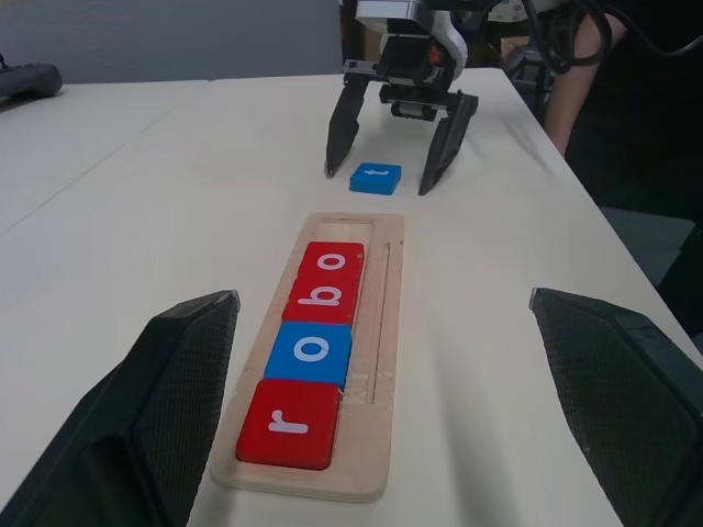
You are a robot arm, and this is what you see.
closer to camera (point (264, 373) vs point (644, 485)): point (644, 485)
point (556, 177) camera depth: 295 millimeters
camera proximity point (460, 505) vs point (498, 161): point (460, 505)
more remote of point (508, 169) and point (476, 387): point (508, 169)
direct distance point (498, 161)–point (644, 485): 280 millimeters
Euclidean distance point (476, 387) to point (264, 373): 78 millimeters
